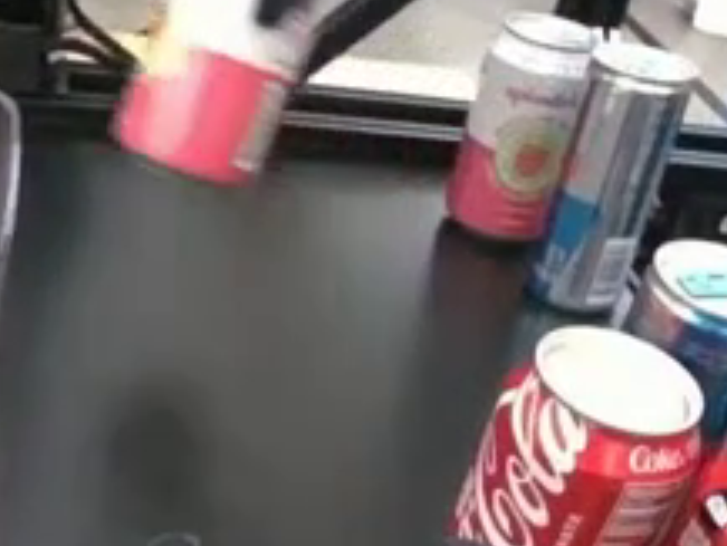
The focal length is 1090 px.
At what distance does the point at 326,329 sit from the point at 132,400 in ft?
0.404

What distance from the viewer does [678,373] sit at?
0.369 meters

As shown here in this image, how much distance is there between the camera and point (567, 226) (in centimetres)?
62.9

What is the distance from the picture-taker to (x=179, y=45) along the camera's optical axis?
1.505 feet

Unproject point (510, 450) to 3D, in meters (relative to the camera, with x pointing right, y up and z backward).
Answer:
(0.047, -0.058, -0.357)

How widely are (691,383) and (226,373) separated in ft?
0.774

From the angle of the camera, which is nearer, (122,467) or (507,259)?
(122,467)

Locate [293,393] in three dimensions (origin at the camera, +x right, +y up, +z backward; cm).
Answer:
(-3.5, -5.9, -52.3)

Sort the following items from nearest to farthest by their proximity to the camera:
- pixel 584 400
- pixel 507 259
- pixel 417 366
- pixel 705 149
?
pixel 584 400, pixel 417 366, pixel 507 259, pixel 705 149

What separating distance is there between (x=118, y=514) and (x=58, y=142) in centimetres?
33.3

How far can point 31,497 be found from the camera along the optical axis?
423 mm

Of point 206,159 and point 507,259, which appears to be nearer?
point 206,159

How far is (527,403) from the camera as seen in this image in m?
0.354

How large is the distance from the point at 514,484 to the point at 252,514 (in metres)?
0.132

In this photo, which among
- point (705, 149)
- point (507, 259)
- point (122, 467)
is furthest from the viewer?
point (705, 149)

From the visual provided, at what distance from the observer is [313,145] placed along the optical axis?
762 millimetres

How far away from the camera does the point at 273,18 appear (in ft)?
1.499

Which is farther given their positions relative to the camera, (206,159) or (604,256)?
(604,256)

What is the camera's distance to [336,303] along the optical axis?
60.0 cm

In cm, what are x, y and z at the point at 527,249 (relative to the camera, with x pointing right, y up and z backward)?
(9.9, 1.3, -69.4)

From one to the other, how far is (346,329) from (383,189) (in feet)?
0.560

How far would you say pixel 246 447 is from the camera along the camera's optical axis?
48.1 centimetres

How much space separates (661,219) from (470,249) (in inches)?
8.43
